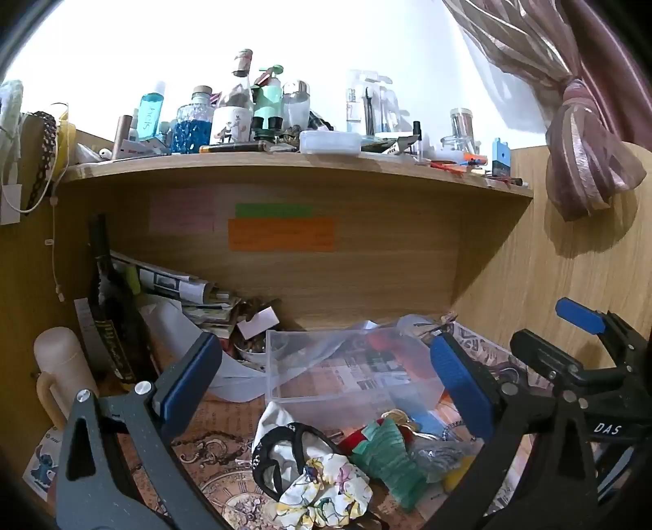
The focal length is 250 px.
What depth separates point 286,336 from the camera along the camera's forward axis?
0.402 m

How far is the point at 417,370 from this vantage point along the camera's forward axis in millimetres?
387

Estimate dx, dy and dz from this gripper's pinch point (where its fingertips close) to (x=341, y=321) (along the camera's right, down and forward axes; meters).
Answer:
(0.035, 0.093, 0.412)

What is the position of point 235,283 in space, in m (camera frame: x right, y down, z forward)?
(-0.181, 0.040, 0.480)

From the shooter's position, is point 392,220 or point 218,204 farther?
point 392,220

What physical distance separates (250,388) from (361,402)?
184 mm

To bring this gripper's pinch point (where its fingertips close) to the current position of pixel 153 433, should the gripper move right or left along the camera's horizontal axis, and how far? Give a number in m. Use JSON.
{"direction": "left", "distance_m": 0.046}

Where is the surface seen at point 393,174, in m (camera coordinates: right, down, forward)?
(0.079, -0.104, 0.272)

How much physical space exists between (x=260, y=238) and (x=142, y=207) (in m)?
0.267

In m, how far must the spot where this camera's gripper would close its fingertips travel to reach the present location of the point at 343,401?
0.187

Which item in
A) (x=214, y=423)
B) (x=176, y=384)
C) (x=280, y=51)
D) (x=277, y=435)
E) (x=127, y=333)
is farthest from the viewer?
(x=280, y=51)

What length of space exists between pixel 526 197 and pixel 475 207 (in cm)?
15.0

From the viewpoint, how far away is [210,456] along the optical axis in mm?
210

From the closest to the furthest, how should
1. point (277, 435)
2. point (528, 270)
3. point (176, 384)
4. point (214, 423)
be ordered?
point (176, 384) < point (277, 435) < point (214, 423) < point (528, 270)

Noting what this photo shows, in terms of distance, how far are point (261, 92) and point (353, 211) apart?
0.291m

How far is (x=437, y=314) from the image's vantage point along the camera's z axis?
590mm

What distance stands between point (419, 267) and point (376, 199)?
0.188 metres

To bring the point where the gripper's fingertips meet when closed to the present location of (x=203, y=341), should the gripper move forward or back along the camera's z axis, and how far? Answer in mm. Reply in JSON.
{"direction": "back", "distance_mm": 40}

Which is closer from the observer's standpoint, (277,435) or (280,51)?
(277,435)

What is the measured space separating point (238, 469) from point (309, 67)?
0.700 metres

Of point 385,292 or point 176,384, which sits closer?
point 176,384

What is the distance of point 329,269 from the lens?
20.15 inches

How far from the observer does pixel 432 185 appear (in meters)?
0.352

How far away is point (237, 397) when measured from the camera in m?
0.323

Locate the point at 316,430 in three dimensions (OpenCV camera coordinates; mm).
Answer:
(-10, 185, 231)

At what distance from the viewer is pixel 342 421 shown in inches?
10.95

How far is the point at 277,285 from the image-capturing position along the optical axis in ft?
1.633
